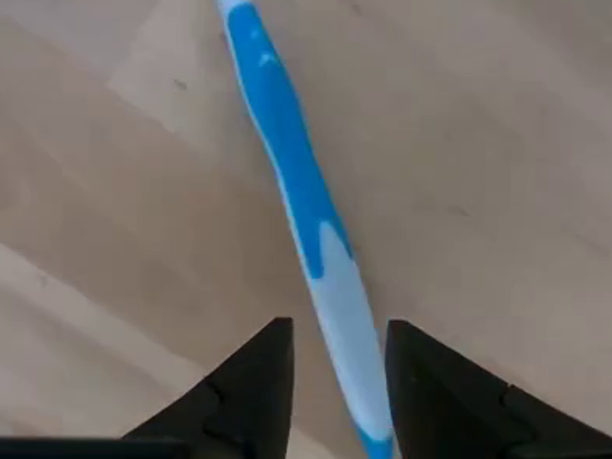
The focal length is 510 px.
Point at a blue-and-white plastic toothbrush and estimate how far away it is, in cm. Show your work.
Location: (302, 201)
Edges: (290, 220), (336, 205)
Size in the image = sqrt((336 - 290)**2 + (220 - 205)**2) = 48 px
Real size ~ 1.1 cm
Distance from the camera = focal length * real size / size in the image = 510 * 1.1 / 48 = 11.7 cm
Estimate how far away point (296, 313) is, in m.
0.13
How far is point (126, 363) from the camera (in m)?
0.13
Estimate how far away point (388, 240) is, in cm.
12.4
